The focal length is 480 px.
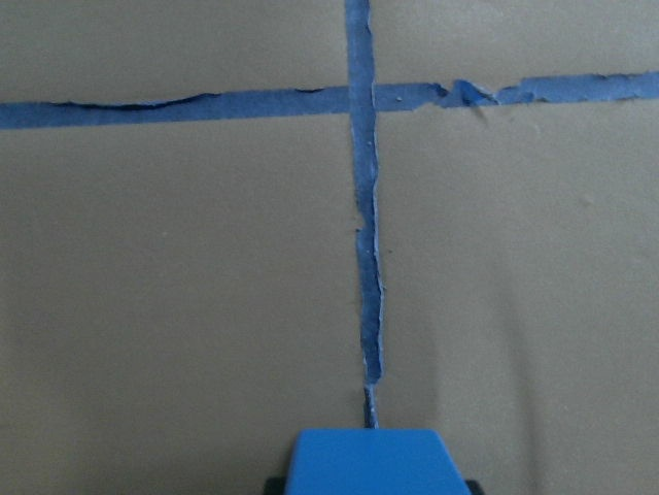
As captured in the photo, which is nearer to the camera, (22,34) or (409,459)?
(409,459)

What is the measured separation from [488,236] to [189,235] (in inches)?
4.33

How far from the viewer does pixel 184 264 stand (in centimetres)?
17.5

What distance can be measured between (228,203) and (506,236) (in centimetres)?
10.3

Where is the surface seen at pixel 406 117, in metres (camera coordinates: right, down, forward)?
(0.028, -0.047, 0.175)

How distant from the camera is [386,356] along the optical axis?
17.6 centimetres

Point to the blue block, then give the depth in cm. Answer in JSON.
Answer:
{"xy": [370, 460], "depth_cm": 14.1}

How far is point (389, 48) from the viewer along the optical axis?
175 millimetres

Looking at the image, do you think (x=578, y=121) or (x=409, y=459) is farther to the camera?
(x=578, y=121)

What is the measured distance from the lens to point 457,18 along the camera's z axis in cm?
17.5

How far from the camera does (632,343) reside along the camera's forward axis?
6.94 inches

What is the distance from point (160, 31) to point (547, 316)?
0.580 ft

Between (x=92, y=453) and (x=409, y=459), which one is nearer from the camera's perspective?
(x=409, y=459)

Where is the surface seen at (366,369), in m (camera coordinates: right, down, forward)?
(0.013, 0.046, 0.176)

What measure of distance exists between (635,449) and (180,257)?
0.18 meters

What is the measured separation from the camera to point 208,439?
0.18m

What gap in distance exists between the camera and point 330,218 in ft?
0.57

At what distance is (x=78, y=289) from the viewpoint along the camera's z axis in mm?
175
